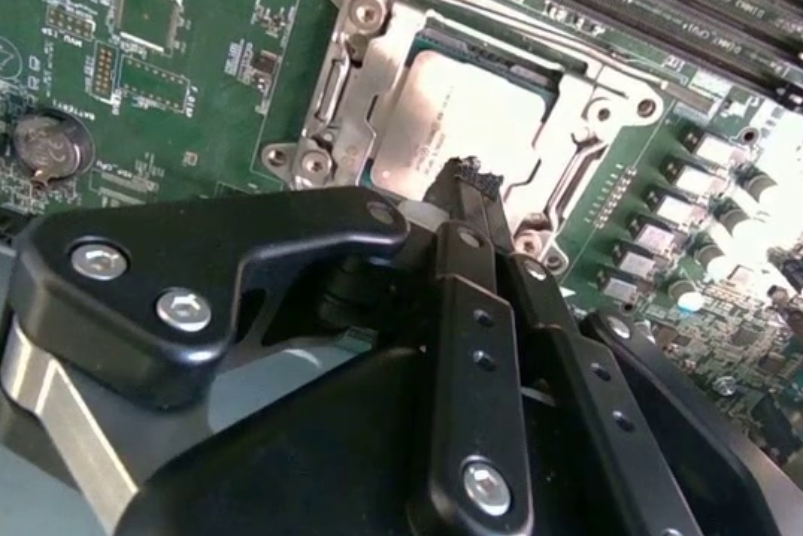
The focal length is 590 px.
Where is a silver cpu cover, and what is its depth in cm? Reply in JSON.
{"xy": [576, 142], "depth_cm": 16.9}
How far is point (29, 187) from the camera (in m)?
0.192
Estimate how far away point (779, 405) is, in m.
0.209
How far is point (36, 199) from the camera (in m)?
0.194
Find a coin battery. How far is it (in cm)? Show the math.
Pixel: (51, 148)
Edges: (17, 154), (89, 133)
Size in the image = sqrt((89 - 17)^2 + (154 - 133)^2) = 75 px
Actual size: about 2.3 cm
Distance from the camera = focal length * actual size / size in the image = 590 * 2.3 / 75 = 18.1 cm
